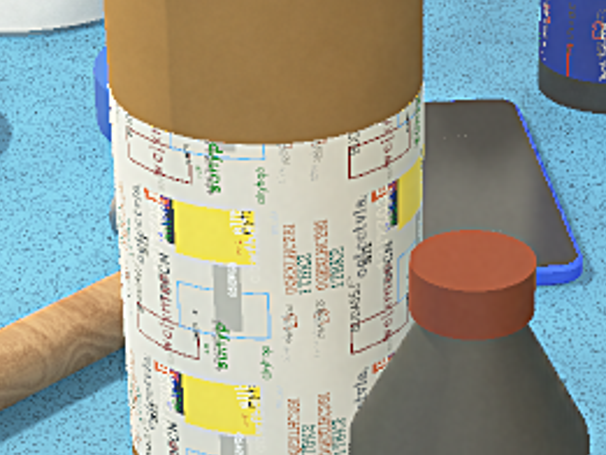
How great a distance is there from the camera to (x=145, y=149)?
1.953 feet

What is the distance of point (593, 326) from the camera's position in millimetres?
796

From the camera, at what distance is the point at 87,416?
2.461 ft

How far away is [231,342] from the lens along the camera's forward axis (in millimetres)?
608

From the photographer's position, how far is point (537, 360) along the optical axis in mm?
516

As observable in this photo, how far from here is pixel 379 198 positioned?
0.600 meters

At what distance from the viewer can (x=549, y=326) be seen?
796mm
